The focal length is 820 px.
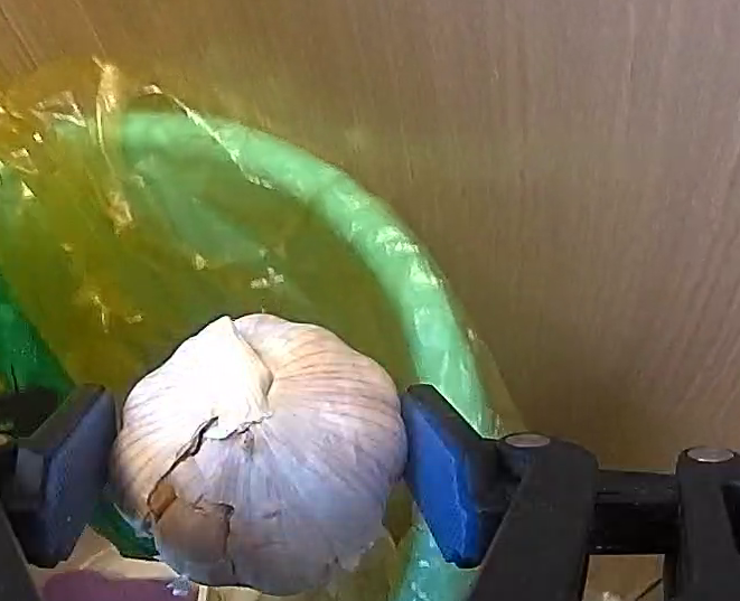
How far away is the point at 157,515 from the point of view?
0.11 m

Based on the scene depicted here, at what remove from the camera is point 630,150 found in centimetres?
23.0

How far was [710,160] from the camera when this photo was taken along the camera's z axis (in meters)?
0.21

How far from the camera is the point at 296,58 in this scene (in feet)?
0.98

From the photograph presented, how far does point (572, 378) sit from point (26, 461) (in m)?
0.29

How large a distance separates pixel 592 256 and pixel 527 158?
0.148 ft

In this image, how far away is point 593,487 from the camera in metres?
0.09

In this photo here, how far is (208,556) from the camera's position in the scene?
11.6 cm

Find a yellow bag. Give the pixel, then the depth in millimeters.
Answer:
[44,140], 334 millimeters

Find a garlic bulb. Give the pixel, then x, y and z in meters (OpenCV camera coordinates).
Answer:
(262, 453), at (-0.015, 0.021, 0.115)

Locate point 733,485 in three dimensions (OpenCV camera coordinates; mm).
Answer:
(40, 21, 84)

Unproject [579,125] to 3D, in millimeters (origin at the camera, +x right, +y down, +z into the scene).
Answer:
(62, -49, 236)

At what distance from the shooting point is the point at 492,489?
102 millimetres

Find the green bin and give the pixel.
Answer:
(424, 297)

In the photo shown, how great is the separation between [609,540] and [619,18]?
14.8 cm

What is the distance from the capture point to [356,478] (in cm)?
11.9

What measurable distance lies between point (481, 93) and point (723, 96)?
8.2 cm
